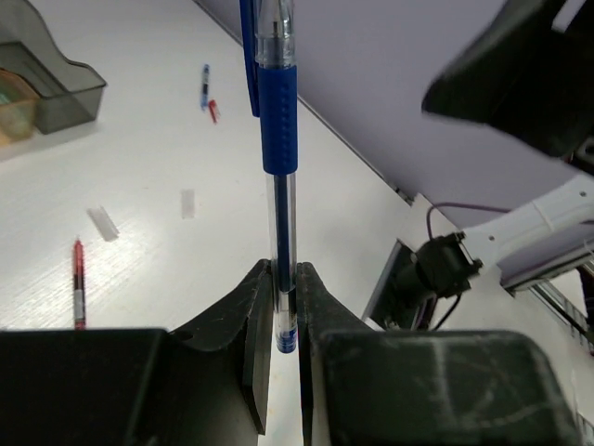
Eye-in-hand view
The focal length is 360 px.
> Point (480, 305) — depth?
73.9 cm
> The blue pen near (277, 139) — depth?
9.9 cm
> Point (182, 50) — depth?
66.0 cm
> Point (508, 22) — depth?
12.9 cm
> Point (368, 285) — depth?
59.7 cm
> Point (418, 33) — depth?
67.1 cm
